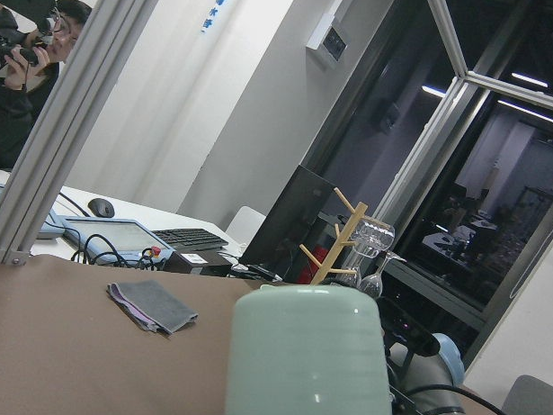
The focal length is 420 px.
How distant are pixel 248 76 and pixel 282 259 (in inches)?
57.30

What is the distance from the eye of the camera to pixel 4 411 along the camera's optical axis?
1.287 feet

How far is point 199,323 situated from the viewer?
76.5 cm

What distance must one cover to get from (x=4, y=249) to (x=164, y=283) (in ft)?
1.010

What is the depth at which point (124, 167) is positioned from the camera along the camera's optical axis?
271.4cm

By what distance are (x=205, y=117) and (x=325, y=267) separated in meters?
1.756

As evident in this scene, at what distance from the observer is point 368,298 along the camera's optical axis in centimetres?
16.3

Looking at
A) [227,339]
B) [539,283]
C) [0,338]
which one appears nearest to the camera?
[0,338]

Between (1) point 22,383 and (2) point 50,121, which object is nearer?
(1) point 22,383

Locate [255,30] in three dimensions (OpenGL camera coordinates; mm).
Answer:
(-123, 1059, -2508)

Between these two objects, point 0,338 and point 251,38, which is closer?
point 0,338

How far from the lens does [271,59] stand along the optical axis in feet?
8.306

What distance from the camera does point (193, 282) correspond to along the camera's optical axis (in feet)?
3.056

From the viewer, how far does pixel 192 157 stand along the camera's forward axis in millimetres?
2588

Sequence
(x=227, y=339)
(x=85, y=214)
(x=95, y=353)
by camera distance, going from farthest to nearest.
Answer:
1. (x=85, y=214)
2. (x=227, y=339)
3. (x=95, y=353)

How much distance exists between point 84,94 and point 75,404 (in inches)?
15.35

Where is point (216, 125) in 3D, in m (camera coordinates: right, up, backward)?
(-0.365, 0.497, -2.544)

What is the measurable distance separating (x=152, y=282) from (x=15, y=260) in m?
0.239

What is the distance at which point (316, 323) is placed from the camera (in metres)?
0.142

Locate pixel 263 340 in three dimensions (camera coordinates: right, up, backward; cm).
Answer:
(-0.5, -4.5, -14.3)

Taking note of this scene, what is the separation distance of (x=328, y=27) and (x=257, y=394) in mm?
2791

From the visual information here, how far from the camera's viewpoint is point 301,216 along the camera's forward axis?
1.327m
